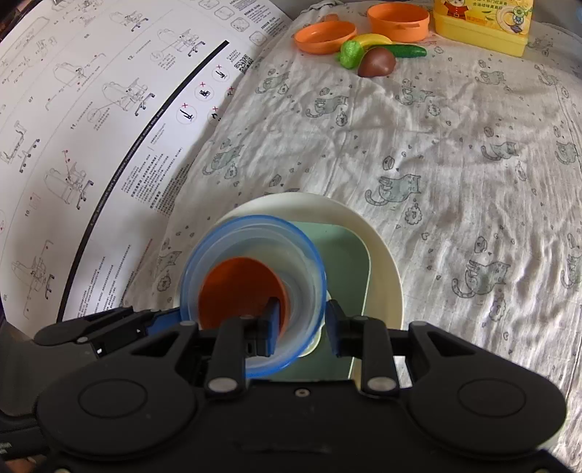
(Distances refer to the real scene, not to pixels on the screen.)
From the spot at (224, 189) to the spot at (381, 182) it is 16.0 centimetres.
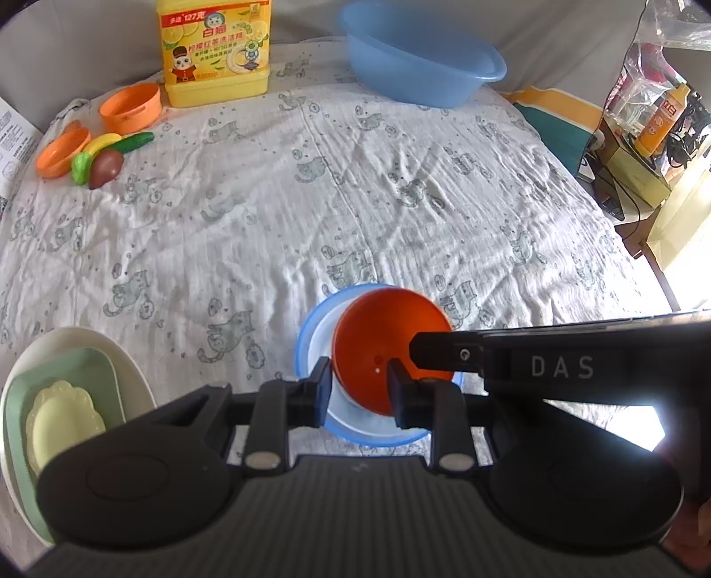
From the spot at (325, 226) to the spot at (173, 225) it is 14.3 centimetres.
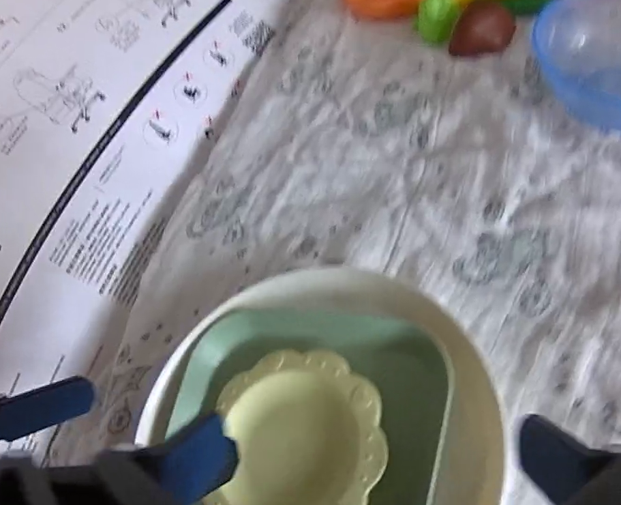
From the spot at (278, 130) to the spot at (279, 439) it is 22.6 centimetres.
